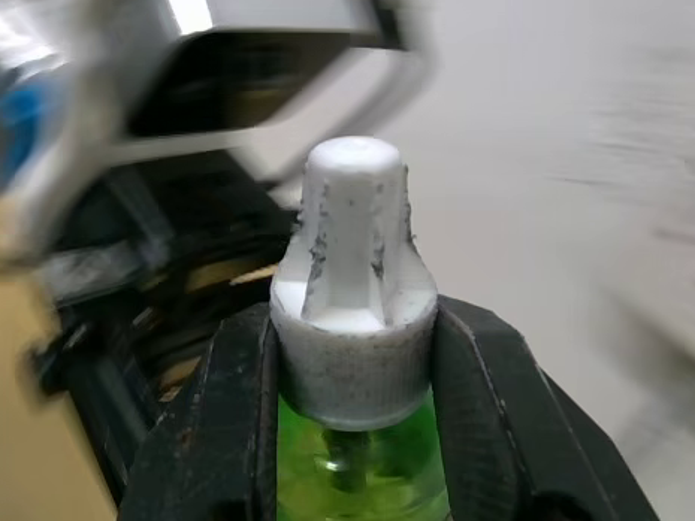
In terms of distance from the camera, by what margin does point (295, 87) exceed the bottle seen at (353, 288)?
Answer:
My estimate is 4.7 centimeters.
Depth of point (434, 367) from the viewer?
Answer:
9.4 centimeters or so.
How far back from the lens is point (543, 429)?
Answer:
6.6 centimeters.
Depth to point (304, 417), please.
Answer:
I'd estimate 9.3 centimeters.
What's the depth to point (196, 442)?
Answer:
It's roughly 6.4 centimeters from the lens.
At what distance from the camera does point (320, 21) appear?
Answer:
Its depth is about 11.1 centimeters.
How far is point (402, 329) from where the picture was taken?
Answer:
Close to 8.4 centimeters.
